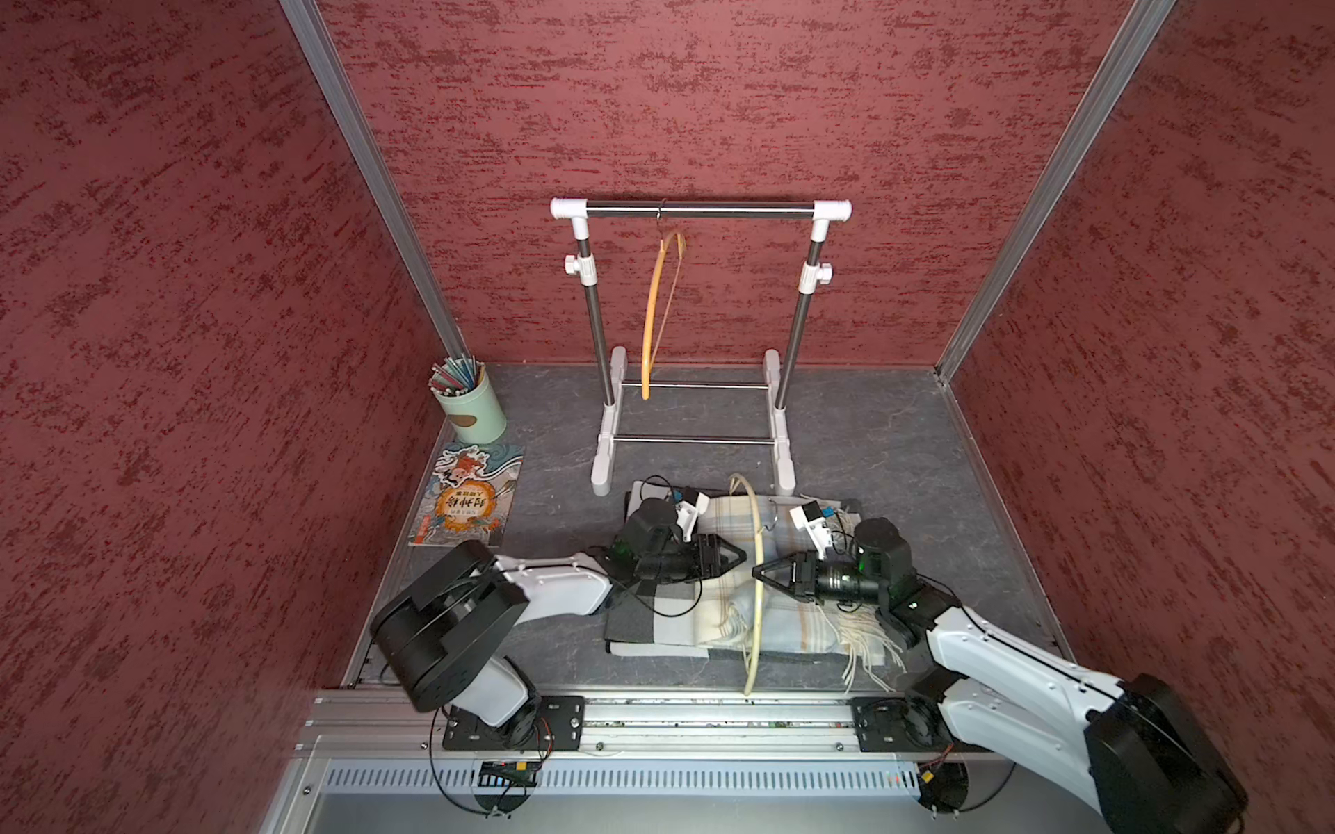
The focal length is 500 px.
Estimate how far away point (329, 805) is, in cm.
70.7
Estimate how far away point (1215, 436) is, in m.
0.639
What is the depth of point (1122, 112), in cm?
77.7
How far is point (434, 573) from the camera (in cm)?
47.9
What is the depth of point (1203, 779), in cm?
42.2
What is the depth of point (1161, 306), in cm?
71.4
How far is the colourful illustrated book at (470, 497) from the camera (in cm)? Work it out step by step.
Physical size ≈ 16.8 cm
Edges: (430, 486), (509, 508)
Apparent size = √((509 − 430)² + (508 − 486)²) = 82 px
Distance from the camera = focal length × physical size ÷ apparent size = 500 × 16.8 ÷ 82 = 102.4 cm
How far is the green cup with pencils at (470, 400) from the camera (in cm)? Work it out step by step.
Physical size ≈ 11.3 cm
Edges: (445, 412), (494, 388)
Apparent size = √((494 − 445)² + (412 − 388)²) = 55 px
Distance from the camera = focal length × physical size ÷ apparent size = 500 × 11.3 ÷ 55 = 102.7 cm
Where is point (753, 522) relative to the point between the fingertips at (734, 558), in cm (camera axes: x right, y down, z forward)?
2.9, -6.3, -1.4
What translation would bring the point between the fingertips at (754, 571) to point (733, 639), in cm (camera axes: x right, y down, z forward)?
-3.1, 10.8, 0.7
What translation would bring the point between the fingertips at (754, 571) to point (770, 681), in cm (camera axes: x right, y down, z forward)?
2.9, 17.9, 1.5
